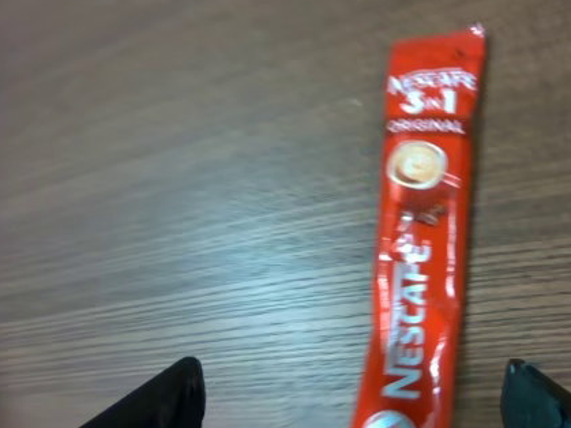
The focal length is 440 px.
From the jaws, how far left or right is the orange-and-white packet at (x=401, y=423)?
Right by 0.014 metres.
